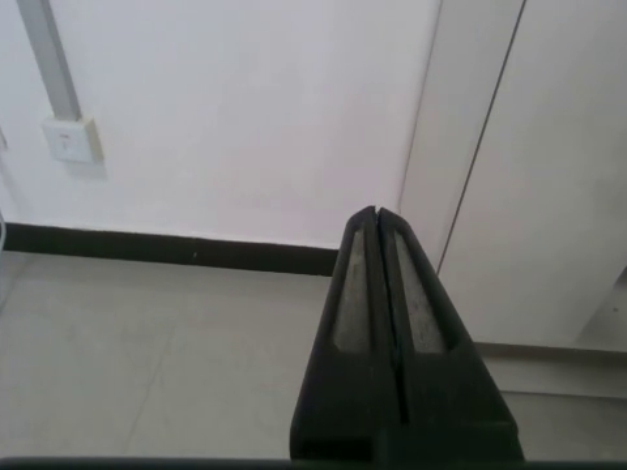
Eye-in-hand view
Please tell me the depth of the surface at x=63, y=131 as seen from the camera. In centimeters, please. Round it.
75 centimeters
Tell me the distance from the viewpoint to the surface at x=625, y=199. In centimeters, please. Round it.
51 centimeters
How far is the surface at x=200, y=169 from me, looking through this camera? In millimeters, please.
819 millimeters
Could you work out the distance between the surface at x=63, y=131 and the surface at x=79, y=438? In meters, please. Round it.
0.50 meters
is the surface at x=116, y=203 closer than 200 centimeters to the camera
yep
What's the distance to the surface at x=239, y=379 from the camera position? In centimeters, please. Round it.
76 centimeters
